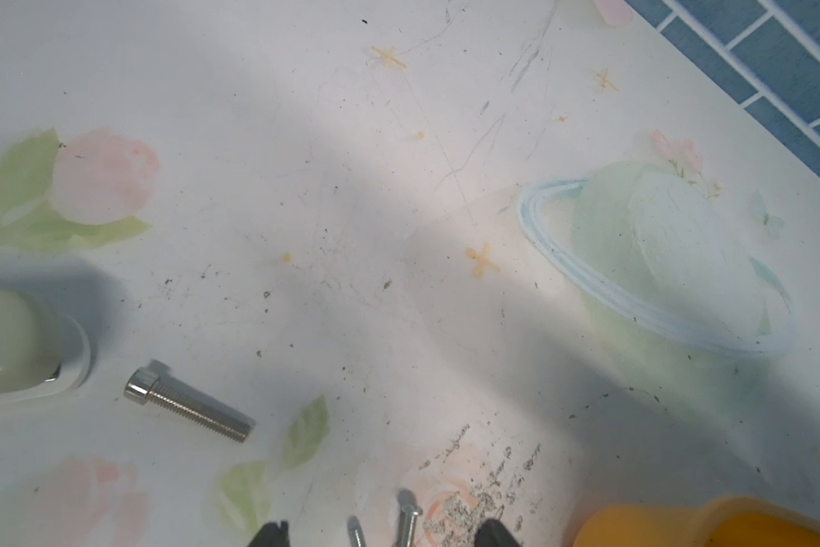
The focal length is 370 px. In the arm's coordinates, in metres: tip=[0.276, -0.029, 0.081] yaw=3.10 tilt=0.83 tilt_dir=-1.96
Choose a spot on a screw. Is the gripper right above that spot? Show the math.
Screw: pixel (144, 388)
Going straight down, the gripper lands at: (320, 489)
Gap right in the picture ≈ -0.071 m
Gap up in the picture ≈ 0.037 m
Picture right, in the arm's axes = (cos(yaw), sin(yaw)) = (cos(3.10), sin(3.10)) = (-0.999, 0.042)
Picture up, in the arm's axes = (-sin(yaw), cos(yaw)) = (-0.042, -0.999)
Move = gap right × picture right + gap up × picture up = -0.071 × (-0.999, 0.042) + 0.037 × (-0.042, -0.999) = (0.069, -0.040) m
Goal = tip + move = (0.276, -0.029) + (0.069, -0.040) = (0.345, -0.069) m
Distance to move = √(0.069² + (-0.040)²) = 0.080 m
Lined up (within 0.02 m)? 0.080 ≥ 0.02, so no
